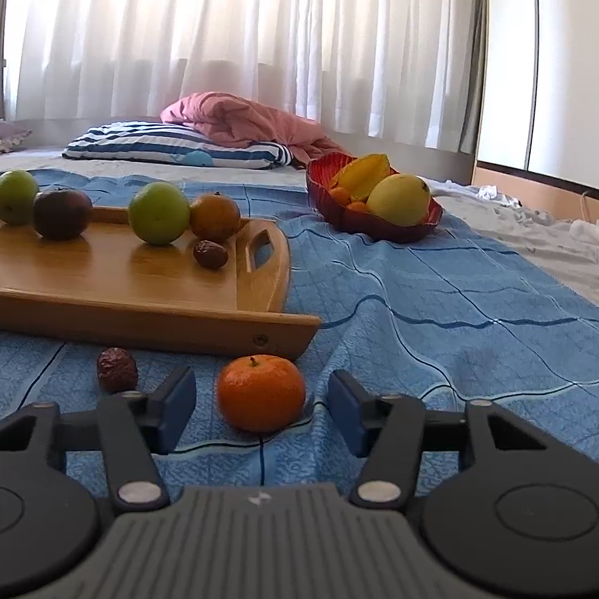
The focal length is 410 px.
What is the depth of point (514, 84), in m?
1.25
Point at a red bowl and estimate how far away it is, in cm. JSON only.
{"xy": [353, 222], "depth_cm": 53.8}
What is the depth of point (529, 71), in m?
1.15
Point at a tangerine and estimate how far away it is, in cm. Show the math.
Location: (261, 390)
Edges: (216, 394), (305, 394)
Apparent size = 305 - 216 = 89 px
Actual size ≈ 3.6 cm
Distance = focal length * actual size / apparent size = 410 * 3.6 / 89 = 16.6 cm
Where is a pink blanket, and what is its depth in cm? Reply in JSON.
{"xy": [231, 120], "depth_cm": 119.2}
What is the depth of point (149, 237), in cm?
35.9
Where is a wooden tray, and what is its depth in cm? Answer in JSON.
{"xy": [105, 286], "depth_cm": 27.8}
